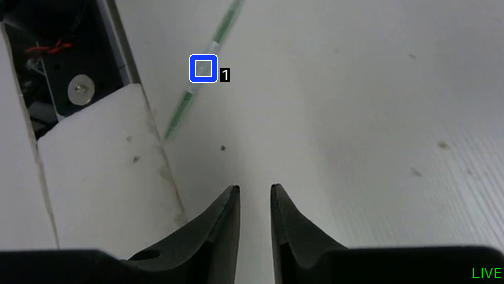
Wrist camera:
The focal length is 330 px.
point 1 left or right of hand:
left
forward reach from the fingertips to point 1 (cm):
16
